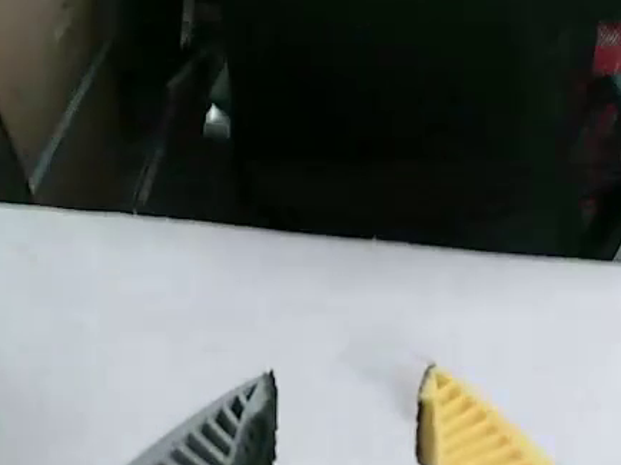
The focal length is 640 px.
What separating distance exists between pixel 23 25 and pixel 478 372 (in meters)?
0.989

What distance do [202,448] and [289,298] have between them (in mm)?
291

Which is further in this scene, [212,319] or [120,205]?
[120,205]

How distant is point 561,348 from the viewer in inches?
14.87

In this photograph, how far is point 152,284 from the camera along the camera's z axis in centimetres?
38.7

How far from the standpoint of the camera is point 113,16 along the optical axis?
140.0 centimetres

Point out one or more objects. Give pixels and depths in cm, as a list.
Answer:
- brown panel (10,39): 104.1 cm

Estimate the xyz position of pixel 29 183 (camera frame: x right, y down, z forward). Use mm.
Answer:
(-497, -85, 1162)

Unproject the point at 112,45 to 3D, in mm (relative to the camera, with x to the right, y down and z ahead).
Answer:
(-425, -402, 1416)

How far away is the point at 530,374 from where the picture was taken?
1.192 feet

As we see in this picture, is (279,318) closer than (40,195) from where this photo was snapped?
Yes

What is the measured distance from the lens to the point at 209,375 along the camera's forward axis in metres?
0.351

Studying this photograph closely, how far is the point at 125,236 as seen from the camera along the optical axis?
40.9 centimetres

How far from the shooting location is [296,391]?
0.349m

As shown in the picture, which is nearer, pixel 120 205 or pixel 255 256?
pixel 255 256

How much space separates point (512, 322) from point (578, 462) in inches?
3.50

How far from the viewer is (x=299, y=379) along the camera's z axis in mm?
353

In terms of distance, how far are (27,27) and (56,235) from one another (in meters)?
0.816
